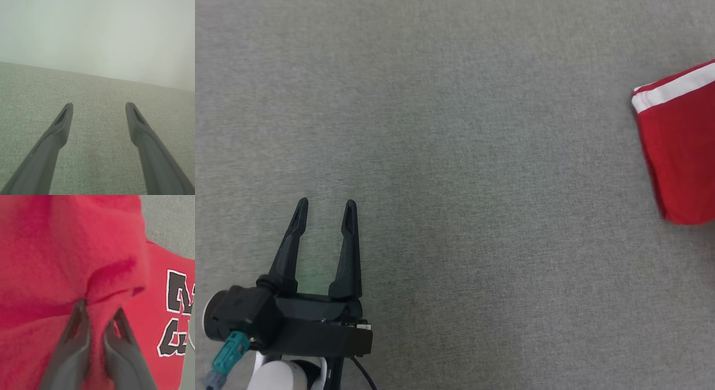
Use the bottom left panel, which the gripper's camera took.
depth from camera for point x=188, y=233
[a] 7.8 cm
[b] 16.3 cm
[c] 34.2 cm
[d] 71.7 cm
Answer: c
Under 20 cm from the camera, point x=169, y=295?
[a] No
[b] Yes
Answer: a
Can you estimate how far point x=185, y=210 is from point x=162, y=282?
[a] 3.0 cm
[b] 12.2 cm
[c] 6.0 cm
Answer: b
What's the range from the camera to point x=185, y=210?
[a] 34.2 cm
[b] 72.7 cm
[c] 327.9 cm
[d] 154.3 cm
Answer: a
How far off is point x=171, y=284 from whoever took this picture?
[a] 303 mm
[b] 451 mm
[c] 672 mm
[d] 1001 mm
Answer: a
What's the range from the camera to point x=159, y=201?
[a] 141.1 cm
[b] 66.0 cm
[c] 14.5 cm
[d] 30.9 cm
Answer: d
